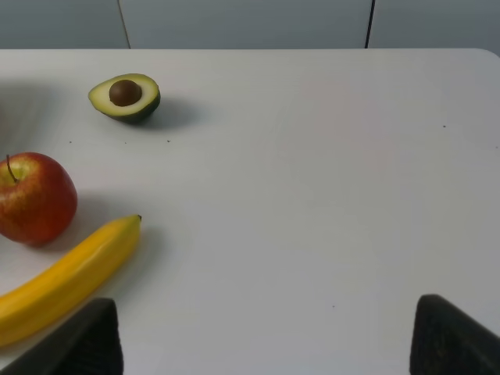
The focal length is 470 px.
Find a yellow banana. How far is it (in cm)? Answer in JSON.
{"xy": [66, 276], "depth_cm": 39.4}
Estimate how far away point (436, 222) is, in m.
0.466
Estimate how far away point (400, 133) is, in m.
0.551
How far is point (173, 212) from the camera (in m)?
0.478
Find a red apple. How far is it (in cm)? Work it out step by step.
Position in the image: (34, 198)
Edge pixels: (38, 153), (38, 245)
Size in the image = 245 − 153 = 92 px
Real size ≈ 8.5 cm
Distance = focal length × real size / size in the image = 470 × 8.5 / 92 = 43.4 cm
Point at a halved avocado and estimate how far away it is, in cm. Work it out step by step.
Position in the image: (125, 96)
Edge pixels: (100, 111), (157, 85)
Size in the image = √((157 − 100)² + (111 − 85)²) = 63 px
Real size ≈ 7.2 cm
Distance = focal length × real size / size in the image = 470 × 7.2 / 63 = 53.7 cm
